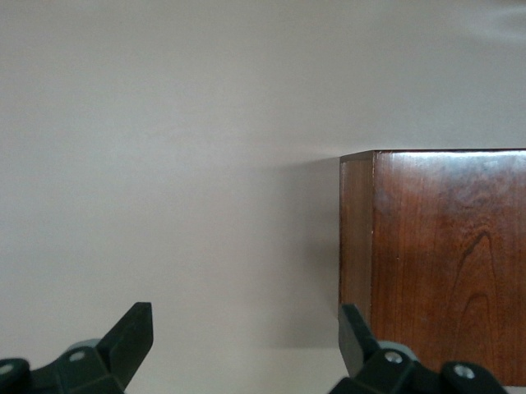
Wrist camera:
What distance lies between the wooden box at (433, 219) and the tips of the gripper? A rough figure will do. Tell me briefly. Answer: Something like 37 centimeters.
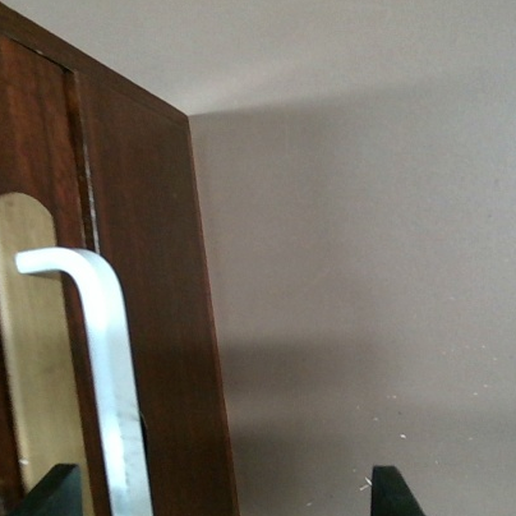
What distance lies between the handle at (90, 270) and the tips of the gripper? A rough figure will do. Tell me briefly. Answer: Something like 9 centimeters.
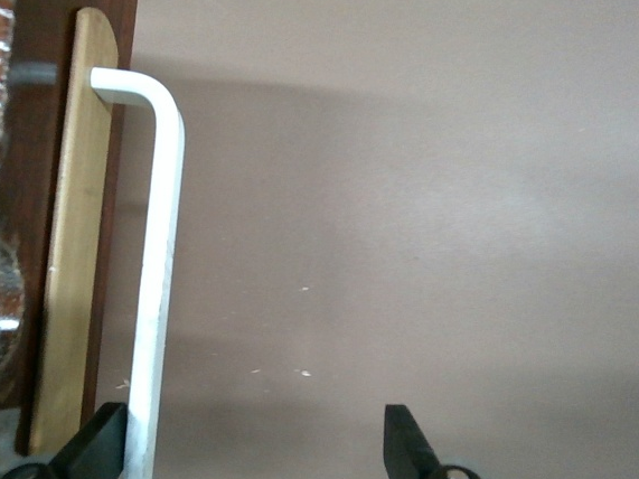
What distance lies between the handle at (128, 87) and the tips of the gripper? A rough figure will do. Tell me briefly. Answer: Something like 13 centimeters.
